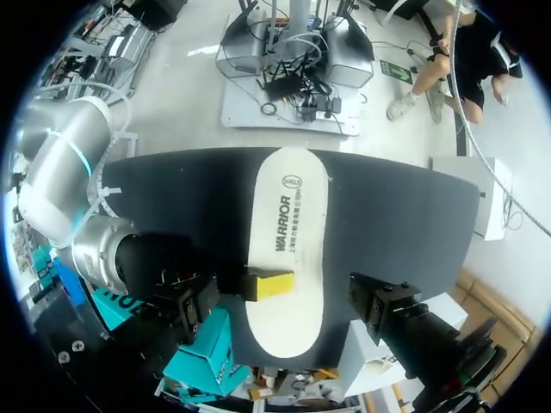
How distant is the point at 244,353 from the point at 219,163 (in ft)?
1.80

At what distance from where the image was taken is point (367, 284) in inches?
3.33

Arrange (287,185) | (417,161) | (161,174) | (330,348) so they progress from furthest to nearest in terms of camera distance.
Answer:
1. (417,161)
2. (330,348)
3. (161,174)
4. (287,185)

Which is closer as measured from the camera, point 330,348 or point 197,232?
point 197,232

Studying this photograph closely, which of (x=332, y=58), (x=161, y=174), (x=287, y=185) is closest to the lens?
(x=287, y=185)

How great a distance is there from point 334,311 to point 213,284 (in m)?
0.39

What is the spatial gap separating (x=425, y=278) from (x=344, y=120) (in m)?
0.83

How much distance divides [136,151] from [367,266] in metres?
1.53

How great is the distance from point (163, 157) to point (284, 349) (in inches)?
16.00

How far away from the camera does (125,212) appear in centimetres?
34.8

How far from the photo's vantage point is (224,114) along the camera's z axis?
0.89 metres

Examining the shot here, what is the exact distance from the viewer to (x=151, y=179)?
328 mm

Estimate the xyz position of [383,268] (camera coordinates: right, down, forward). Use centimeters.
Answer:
(23.8, 13.4, 35.7)

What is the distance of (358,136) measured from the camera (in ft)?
3.20

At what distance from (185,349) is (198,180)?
0.34 metres

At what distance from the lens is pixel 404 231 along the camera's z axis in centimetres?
33.6

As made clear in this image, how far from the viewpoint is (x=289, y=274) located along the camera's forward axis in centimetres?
16.1

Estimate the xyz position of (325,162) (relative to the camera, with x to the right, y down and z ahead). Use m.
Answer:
(0.082, -0.087, 0.313)

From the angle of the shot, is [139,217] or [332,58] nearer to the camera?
[139,217]

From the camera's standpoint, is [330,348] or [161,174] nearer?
[161,174]

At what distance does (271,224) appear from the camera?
162 millimetres

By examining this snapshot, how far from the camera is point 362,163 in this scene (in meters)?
0.31

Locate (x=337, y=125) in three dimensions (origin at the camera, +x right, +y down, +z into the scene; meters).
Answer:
(0.303, -0.457, 0.867)
